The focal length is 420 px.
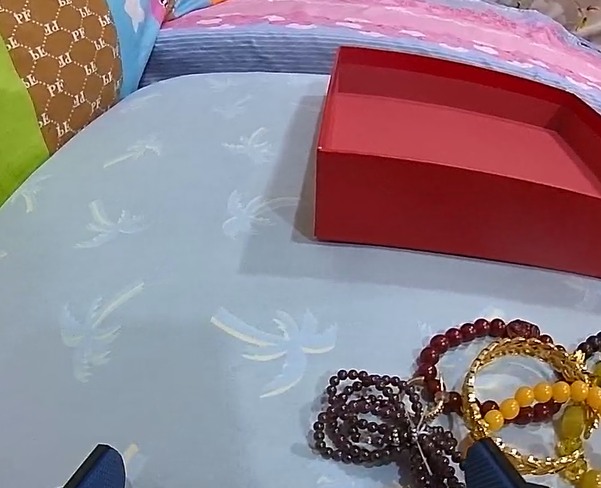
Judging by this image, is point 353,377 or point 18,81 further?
point 18,81

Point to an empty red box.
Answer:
[489,171]

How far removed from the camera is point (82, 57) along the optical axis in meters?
0.333

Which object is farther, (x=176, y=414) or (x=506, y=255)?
(x=506, y=255)

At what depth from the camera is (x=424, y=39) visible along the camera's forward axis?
51.2 centimetres

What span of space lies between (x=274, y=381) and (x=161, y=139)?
0.229m

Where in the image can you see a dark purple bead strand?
(379, 435)

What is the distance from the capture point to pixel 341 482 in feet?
0.386

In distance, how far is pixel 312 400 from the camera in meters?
0.142

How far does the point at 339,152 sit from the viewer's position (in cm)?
17.6

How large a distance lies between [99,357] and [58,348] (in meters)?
0.022

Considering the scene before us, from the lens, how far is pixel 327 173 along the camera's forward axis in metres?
0.184

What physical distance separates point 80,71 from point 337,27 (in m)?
0.328

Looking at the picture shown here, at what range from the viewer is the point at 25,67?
0.273 m

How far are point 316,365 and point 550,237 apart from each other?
0.134 meters

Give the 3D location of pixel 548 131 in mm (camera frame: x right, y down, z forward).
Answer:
(250, -126, 370)

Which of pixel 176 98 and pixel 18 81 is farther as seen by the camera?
pixel 176 98

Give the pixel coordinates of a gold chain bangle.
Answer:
[516,404]

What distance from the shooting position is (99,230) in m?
0.218

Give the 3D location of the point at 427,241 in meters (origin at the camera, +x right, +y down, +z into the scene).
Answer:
(0.062, -0.002, 0.200)
